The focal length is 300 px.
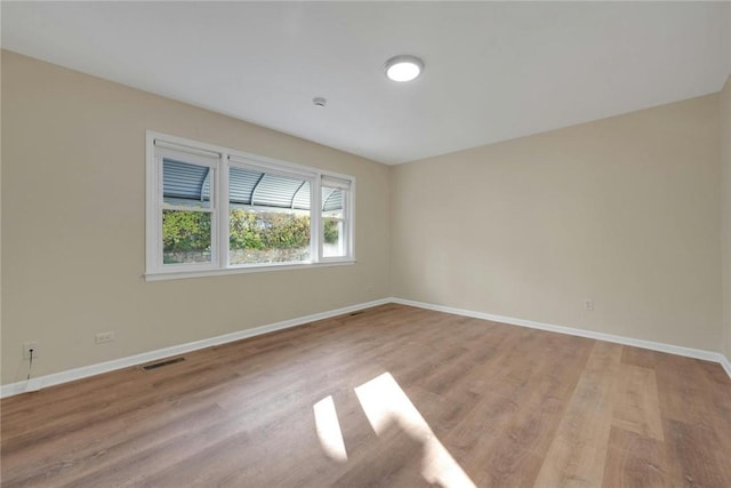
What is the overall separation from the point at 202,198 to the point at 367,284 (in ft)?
9.60

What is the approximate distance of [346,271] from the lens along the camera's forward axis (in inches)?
193

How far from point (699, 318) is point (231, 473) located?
14.3ft

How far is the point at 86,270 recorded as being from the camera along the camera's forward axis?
2.60 m

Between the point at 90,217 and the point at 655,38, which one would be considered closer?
the point at 655,38

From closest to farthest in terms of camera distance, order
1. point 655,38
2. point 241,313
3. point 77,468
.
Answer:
point 77,468, point 655,38, point 241,313

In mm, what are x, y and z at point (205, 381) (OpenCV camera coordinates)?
(-1358, 1160, 2523)

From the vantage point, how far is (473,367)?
2797 mm

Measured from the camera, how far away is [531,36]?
2.11 m

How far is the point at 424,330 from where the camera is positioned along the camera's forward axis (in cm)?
390

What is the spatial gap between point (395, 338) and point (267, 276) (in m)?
1.81

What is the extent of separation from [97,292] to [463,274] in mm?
4441

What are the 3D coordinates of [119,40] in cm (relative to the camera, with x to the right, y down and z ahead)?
(-180, -149, 218)

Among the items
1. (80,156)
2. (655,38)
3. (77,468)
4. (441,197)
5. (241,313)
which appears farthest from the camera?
(441,197)

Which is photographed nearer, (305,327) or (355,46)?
(355,46)

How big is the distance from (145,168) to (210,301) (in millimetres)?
1498

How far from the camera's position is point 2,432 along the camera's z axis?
1.85 metres

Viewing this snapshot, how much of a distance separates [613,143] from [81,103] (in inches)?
213

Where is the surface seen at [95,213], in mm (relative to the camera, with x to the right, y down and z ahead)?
(-2394, -273, 2643)

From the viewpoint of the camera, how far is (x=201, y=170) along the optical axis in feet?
11.1

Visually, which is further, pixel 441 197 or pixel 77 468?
pixel 441 197

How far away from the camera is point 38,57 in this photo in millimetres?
2379

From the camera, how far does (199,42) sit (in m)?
2.20
